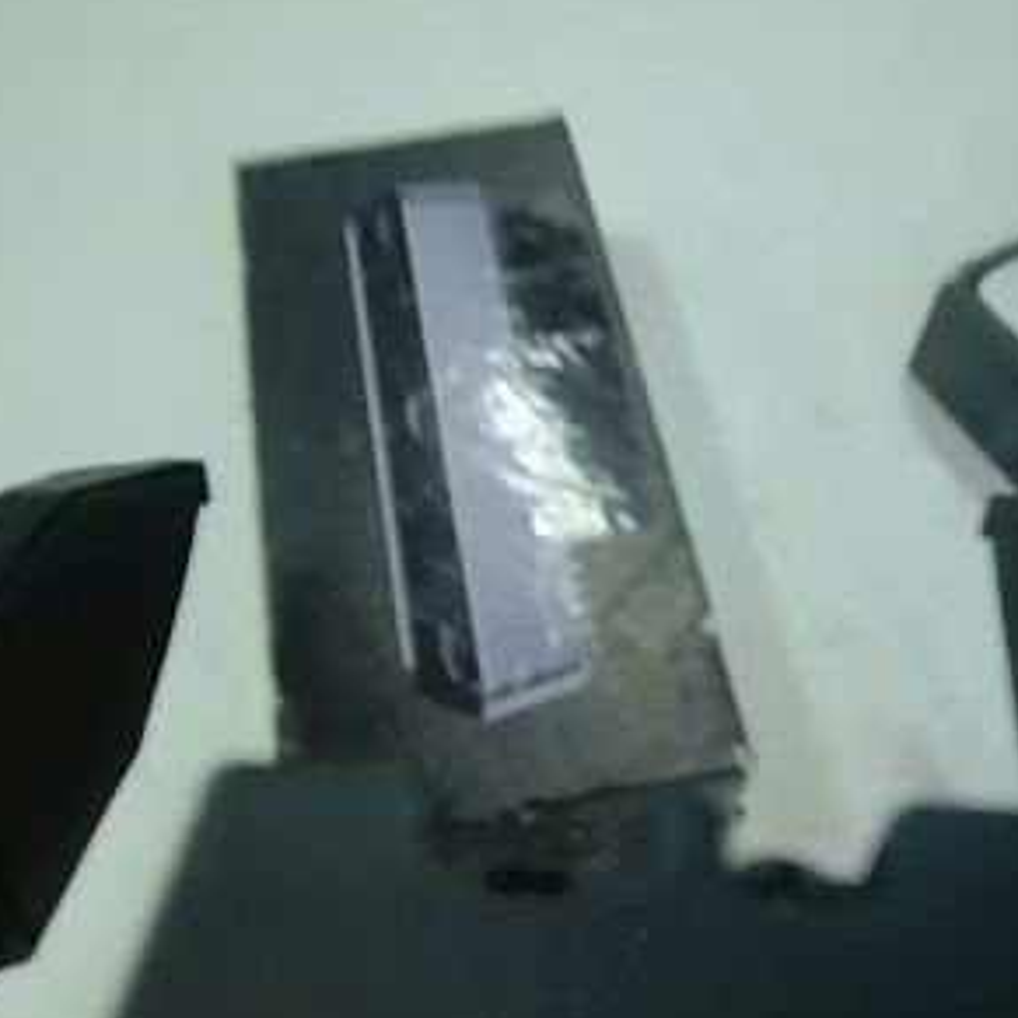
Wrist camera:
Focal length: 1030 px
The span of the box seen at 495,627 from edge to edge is 0.05m.
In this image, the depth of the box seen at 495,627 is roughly 0.13m.
